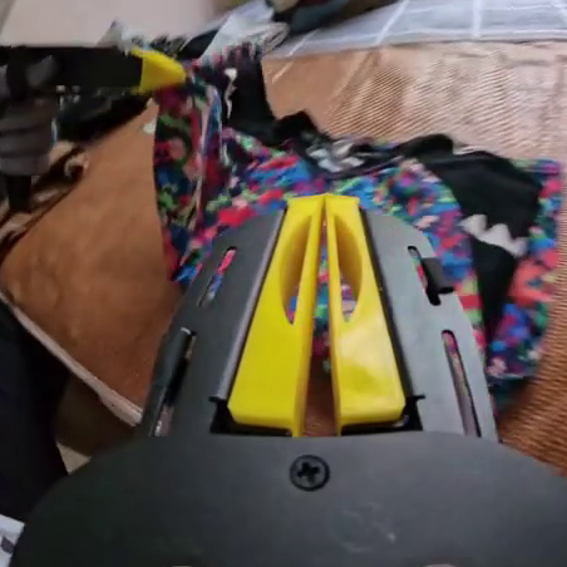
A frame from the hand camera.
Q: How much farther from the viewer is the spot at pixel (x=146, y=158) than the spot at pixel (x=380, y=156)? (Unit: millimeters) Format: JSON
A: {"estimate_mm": 288}
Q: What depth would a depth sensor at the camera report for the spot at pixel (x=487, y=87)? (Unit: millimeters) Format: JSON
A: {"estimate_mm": 463}
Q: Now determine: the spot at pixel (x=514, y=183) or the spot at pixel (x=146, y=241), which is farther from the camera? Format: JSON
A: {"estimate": "spot at pixel (x=146, y=241)"}
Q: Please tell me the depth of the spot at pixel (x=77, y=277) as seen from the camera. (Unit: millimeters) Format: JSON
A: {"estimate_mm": 540}
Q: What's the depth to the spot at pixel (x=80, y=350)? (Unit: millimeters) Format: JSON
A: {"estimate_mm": 452}
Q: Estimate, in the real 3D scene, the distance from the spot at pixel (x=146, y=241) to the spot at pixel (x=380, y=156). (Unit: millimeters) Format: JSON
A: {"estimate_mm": 365}
